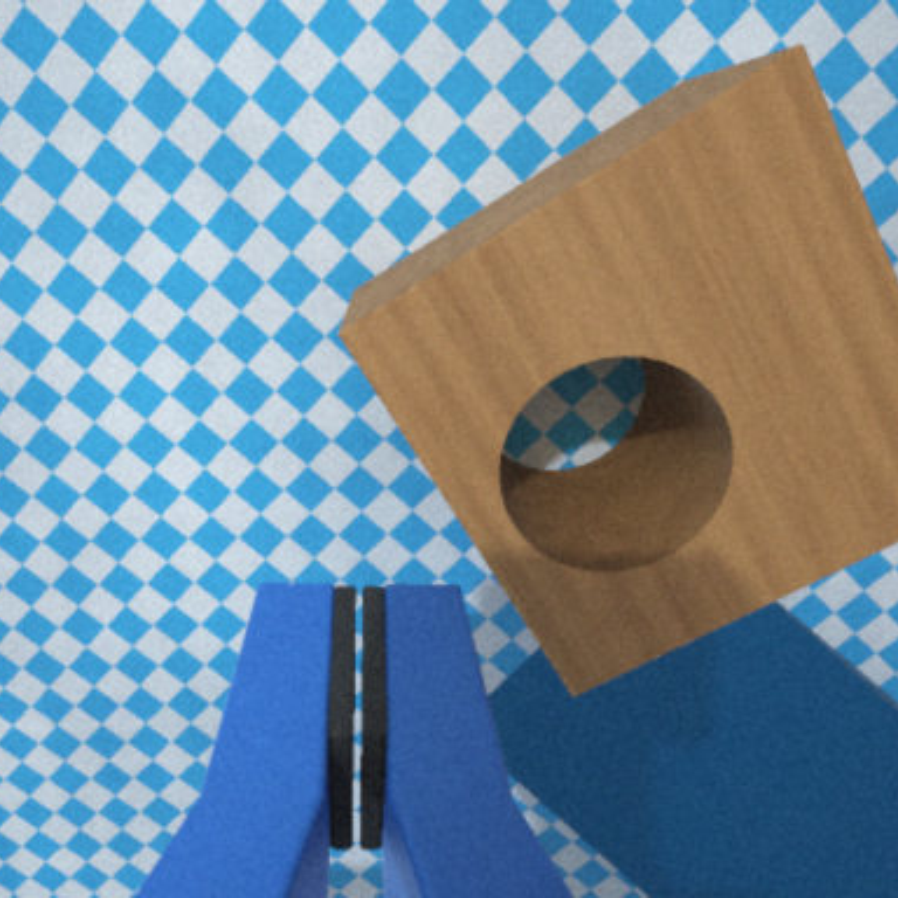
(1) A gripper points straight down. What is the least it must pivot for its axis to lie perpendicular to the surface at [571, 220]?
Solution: ~0°
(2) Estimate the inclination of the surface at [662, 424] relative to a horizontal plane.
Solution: ~90°
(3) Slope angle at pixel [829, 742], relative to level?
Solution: ~12°
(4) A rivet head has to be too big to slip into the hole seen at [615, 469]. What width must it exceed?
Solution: ~4 centimeters
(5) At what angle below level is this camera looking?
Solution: ~70°
